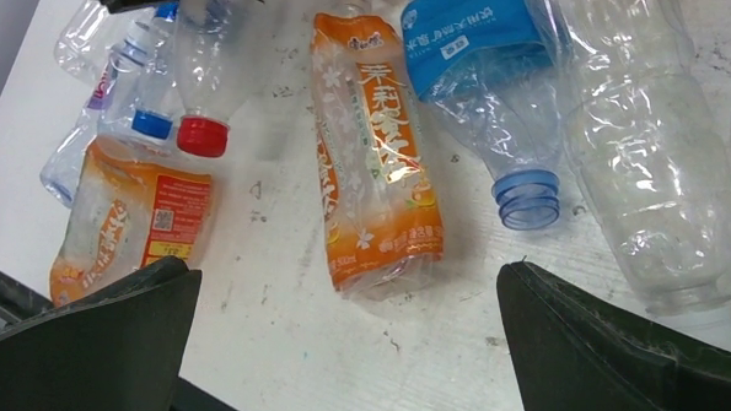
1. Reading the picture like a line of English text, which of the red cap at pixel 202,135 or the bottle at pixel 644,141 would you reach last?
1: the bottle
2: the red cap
1
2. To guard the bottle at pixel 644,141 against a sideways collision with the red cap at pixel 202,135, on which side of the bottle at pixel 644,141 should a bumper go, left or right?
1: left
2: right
1
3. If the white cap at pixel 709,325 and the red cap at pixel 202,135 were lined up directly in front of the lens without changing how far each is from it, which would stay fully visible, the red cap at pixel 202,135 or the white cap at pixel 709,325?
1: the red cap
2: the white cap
2
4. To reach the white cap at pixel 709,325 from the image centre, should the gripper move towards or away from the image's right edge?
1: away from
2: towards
2
